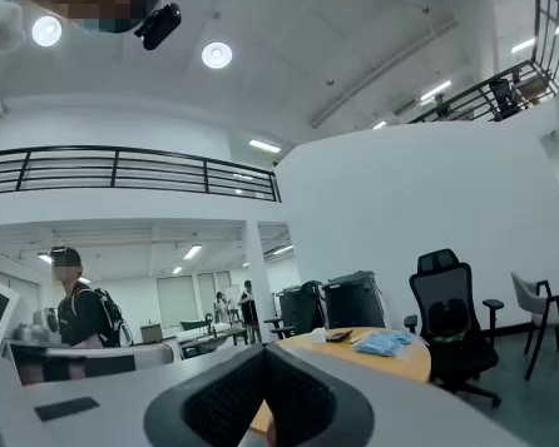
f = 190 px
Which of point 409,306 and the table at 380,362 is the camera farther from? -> point 409,306
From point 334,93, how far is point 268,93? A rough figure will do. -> 2.1 m
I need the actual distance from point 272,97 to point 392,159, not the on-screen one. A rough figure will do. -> 4.0 m
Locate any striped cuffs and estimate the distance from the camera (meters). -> not in view
